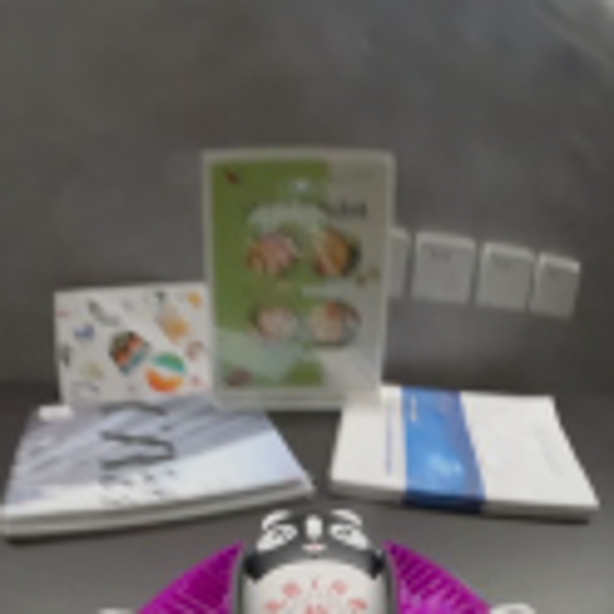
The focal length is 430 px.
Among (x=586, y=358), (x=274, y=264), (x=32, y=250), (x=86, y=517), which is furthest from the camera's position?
(x=586, y=358)

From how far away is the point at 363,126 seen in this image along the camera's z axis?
53.5cm

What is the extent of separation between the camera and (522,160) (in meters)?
0.559

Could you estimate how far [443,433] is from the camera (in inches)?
18.72

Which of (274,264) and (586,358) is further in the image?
(586,358)

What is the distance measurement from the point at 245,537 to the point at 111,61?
1.978 ft

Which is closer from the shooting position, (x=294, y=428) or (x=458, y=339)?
(x=294, y=428)

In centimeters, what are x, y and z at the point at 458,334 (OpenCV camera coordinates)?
(22.4, 3.5, 61.8)

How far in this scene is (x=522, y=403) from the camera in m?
0.549

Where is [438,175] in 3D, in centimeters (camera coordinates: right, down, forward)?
(17.7, -18.5, 55.9)

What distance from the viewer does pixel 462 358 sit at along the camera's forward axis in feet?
2.067

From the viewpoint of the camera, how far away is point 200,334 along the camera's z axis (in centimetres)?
56.4

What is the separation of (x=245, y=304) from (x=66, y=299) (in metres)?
0.244

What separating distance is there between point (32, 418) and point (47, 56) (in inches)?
20.31

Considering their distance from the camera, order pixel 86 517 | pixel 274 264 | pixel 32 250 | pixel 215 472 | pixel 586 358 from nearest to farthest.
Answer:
pixel 86 517 → pixel 215 472 → pixel 274 264 → pixel 32 250 → pixel 586 358

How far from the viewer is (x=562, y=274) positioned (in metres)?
0.600

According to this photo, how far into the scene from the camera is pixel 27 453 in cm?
38.4

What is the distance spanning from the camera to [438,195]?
1.858ft

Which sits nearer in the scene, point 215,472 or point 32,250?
point 215,472

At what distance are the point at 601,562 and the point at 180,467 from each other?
17.19 inches

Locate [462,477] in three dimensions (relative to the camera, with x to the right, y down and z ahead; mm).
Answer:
(161, 169, 397)

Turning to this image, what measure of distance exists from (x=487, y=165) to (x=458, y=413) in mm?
349

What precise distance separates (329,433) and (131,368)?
0.272 meters
